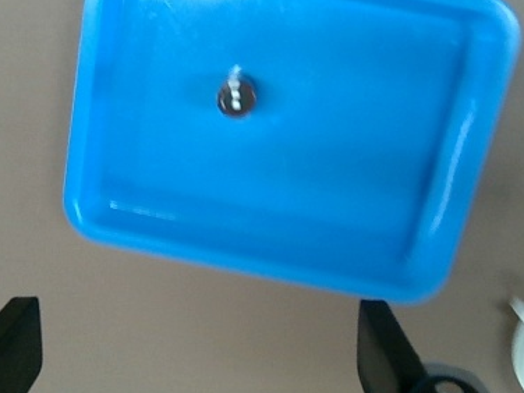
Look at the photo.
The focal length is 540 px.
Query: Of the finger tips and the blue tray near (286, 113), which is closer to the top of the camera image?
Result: the blue tray near (286, 113)
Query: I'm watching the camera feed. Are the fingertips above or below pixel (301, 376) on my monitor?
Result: above
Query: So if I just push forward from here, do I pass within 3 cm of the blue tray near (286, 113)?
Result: no
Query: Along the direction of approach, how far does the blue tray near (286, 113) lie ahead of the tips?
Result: 29.9 cm
